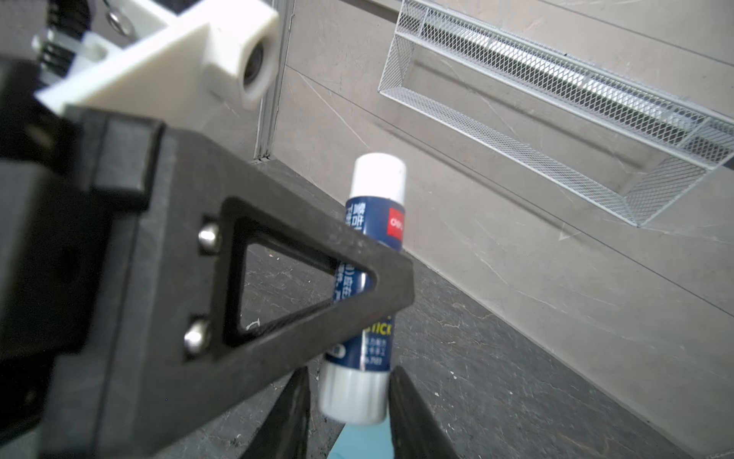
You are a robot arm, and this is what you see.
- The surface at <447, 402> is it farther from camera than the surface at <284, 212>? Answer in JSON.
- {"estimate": true}
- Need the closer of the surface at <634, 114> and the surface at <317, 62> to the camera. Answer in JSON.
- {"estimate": "surface at <634, 114>"}
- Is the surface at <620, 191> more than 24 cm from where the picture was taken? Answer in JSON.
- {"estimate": true}
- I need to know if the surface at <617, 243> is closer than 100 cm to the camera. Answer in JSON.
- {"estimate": true}
